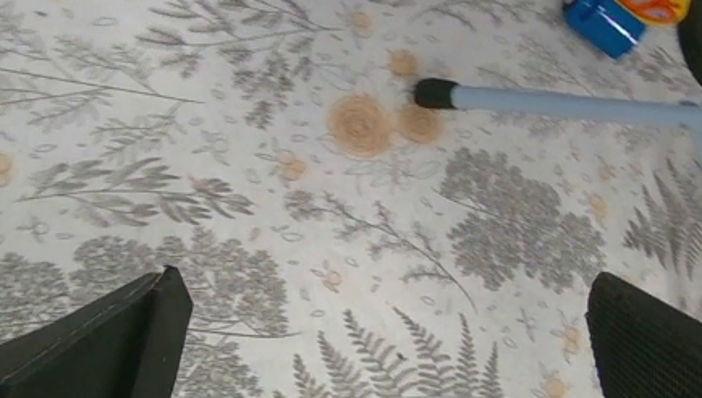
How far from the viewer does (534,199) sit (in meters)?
0.450

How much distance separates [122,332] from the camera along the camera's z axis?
0.118 metres

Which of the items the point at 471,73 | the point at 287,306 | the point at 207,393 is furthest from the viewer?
the point at 471,73

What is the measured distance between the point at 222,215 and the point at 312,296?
0.064 metres

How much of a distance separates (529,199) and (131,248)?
0.247m

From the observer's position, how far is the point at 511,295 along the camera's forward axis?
0.424 metres

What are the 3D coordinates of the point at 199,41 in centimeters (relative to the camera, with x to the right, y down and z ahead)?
(-8.3, -8.7, 38.9)

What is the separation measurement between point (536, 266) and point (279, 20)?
220 mm

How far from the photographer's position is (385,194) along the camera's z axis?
40.9 centimetres

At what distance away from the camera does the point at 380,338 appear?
0.384 metres

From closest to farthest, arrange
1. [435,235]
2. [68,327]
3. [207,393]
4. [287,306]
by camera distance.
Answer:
[68,327] → [207,393] → [287,306] → [435,235]

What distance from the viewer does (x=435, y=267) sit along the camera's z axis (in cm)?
40.9

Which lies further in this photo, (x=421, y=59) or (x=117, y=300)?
(x=421, y=59)

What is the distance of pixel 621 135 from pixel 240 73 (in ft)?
0.918

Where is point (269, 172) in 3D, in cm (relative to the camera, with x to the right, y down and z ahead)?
(-4.4, -1.5, 38.5)

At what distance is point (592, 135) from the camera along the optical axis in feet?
1.588

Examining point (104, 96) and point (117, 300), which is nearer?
point (117, 300)

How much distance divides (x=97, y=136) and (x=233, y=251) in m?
0.089

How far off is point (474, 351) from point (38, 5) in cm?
30.1

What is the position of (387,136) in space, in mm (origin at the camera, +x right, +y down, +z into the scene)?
(23, -38, 420)

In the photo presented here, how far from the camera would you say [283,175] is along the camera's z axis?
38.8 cm

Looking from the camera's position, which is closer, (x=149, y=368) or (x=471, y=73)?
(x=149, y=368)

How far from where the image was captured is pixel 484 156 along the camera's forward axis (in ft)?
1.456
